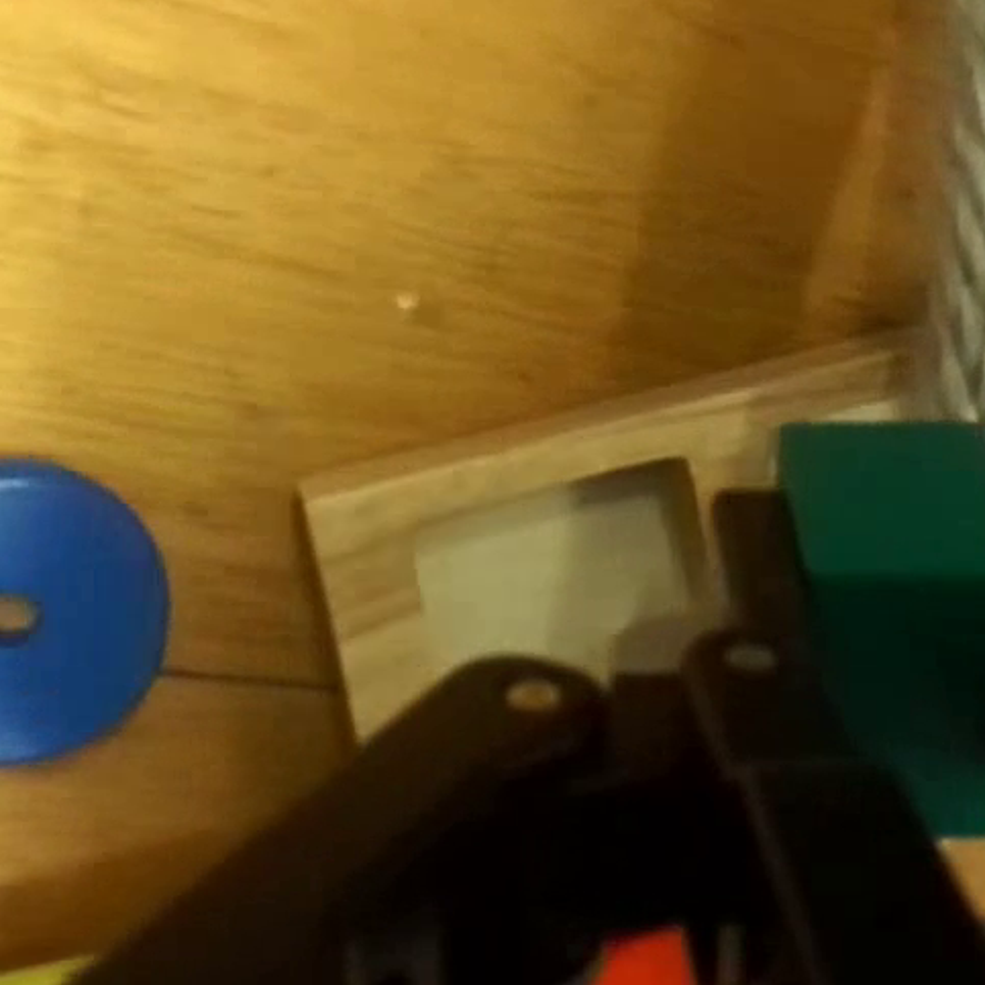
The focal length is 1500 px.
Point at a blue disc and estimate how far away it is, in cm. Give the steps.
Pixel: (5, 596)
Edges: (3, 459), (3, 763)
Apparent span = 763 - 459 = 304 px
Physical span ≈ 3.7 cm
Distance = focal length * physical span / apparent span = 1500 * 3.7 / 304 = 18.3 cm
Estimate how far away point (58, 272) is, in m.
0.183
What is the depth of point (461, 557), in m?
0.197
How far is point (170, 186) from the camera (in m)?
0.185
